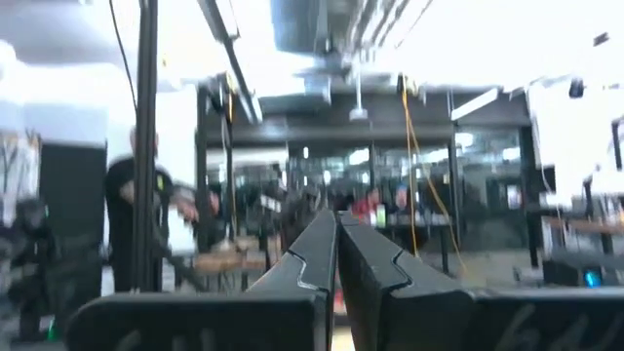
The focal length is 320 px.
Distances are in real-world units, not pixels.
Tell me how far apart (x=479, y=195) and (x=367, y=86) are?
2273mm

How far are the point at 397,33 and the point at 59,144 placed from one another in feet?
10.268

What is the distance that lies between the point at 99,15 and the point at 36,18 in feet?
1.712

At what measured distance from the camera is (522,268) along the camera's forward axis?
410.7 cm

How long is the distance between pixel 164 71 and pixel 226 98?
2.425 ft

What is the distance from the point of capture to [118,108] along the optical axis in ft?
10.734

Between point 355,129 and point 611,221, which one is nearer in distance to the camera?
point 611,221

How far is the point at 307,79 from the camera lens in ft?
12.460

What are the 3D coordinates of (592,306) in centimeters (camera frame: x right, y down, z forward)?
(3.2, 1.5, 3.6)

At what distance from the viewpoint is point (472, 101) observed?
4641 mm

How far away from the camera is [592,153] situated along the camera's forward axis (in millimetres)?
3570

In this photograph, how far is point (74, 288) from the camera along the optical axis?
2315 mm

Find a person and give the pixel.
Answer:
(123, 218)

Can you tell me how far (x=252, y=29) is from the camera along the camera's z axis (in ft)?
9.285

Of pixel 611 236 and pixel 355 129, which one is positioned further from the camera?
pixel 355 129

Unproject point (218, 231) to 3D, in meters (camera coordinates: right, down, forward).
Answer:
(-0.601, 0.378, 2.072)

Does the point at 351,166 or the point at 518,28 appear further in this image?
the point at 351,166

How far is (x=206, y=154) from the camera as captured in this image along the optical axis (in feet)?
12.730
